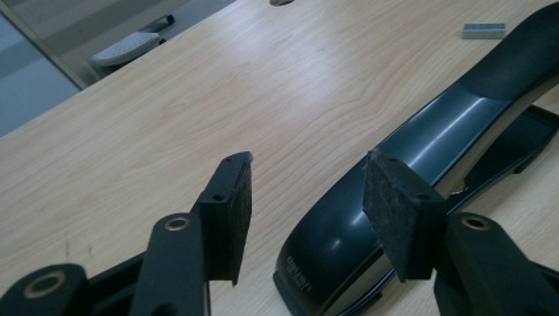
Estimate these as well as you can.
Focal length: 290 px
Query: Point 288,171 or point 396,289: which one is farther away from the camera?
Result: Point 288,171 is further.
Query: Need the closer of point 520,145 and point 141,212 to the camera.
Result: Should be point 520,145.
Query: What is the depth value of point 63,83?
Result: Somewhere near 120.6 cm.
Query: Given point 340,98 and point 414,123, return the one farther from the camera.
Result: Farther: point 340,98
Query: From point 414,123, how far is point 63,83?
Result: The distance is about 147.8 cm.
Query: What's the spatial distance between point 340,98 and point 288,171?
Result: That's roughly 9.9 cm.
